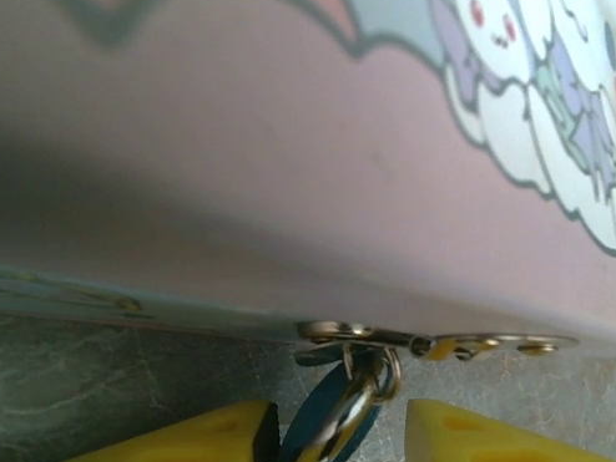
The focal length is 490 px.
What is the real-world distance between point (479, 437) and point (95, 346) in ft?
0.213

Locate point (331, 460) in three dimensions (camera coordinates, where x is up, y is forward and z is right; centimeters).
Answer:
(-4.1, 8.6, 0.4)

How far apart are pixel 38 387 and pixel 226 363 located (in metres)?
0.035

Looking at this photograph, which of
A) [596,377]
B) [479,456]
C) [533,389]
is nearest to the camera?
[479,456]

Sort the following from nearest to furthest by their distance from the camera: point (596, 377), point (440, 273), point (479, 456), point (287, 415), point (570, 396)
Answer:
point (440, 273), point (479, 456), point (287, 415), point (570, 396), point (596, 377)

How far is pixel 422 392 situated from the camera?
149mm

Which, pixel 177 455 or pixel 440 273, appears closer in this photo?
pixel 440 273

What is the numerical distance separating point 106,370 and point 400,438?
0.290 feet

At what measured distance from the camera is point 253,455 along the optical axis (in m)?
0.073

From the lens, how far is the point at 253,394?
0.349 feet

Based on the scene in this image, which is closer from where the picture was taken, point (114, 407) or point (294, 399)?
point (114, 407)

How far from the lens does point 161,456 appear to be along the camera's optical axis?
2.84 inches

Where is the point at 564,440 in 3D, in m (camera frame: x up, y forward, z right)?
(-0.099, 0.222, 0.121)

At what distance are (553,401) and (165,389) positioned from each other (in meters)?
0.196

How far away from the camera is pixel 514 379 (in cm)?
19.6

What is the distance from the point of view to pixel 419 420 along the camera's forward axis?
80 mm

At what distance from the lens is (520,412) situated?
195 mm

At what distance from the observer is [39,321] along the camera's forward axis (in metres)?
0.080

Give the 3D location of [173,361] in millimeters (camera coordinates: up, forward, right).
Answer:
(-25, 95, -26)

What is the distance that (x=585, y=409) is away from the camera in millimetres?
249

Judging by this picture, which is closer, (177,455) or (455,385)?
(177,455)
